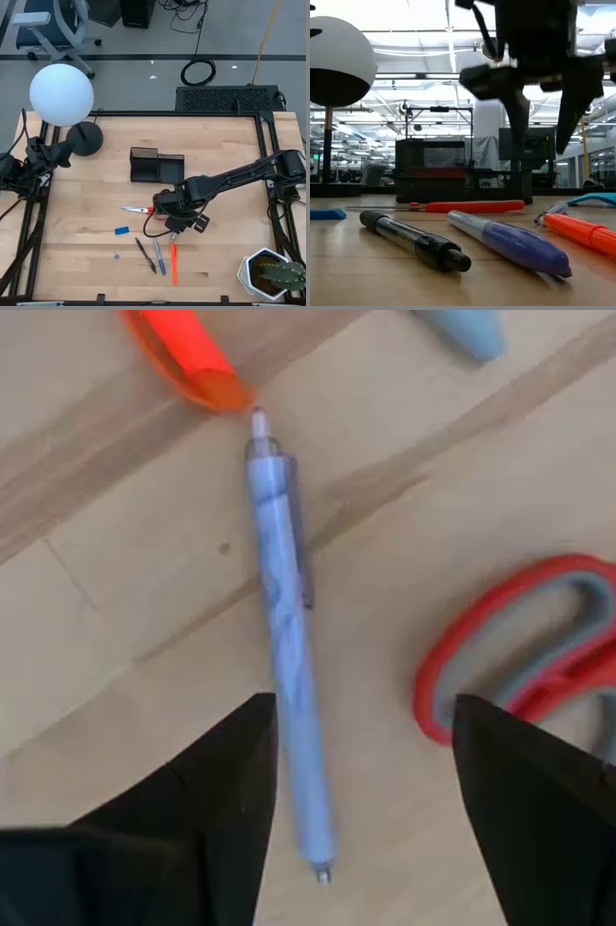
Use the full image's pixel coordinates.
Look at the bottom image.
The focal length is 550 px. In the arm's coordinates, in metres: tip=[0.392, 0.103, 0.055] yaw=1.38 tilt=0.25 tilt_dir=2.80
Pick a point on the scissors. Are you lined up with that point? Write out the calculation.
Scissors: at (563, 644)
Going straight down, the gripper lands at: (335, 657)
Gap right in the picture: about 0.068 m
Gap up in the picture: about 0.004 m
Picture right, in the arm's axes = (cos(yaw), sin(yaw)) = (cos(1.38), sin(1.38)) = (0.190, 0.982)
Picture up, in the arm's axes = (-sin(yaw), cos(yaw)) = (-0.982, 0.190)
Move = gap right * picture right + gap up * picture up = 0.068 * (0.190, 0.982) + 0.004 * (-0.982, 0.190) = (0.009, 0.068) m
Goal = tip + move = (0.392, 0.103) + (0.009, 0.068) = (0.401, 0.171) m
Length of the move = sqrt(0.009^2 + 0.068^2) = 0.069 m
Lined up (within 0.02 m)? 0.069 >= 0.02, so no
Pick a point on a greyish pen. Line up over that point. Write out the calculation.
Greyish pen: at (286, 618)
Going straight down, the gripper lands at: (335, 657)
Gap right in the picture: about -0.016 m
Gap up in the picture: about 0.012 m
Picture right, in the arm's axes = (cos(yaw), sin(yaw)) = (cos(1.38), sin(1.38)) = (0.190, 0.982)
Picture up, in the arm's axes = (-sin(yaw), cos(yaw)) = (-0.982, 0.190)
Move = gap right * picture right + gap up * picture up = -0.016 * (0.190, 0.982) + 0.012 * (-0.982, 0.190) = (-0.015, -0.013) m
Goal = tip + move = (0.392, 0.103) + (-0.015, -0.013) = (0.377, 0.090) m
Length of the move = sqrt((-0.015)^2 + (-0.013)^2) = 0.01985 m
Lined up to begin with (within 0.02 m)? 0.01985 < 0.02, so yes
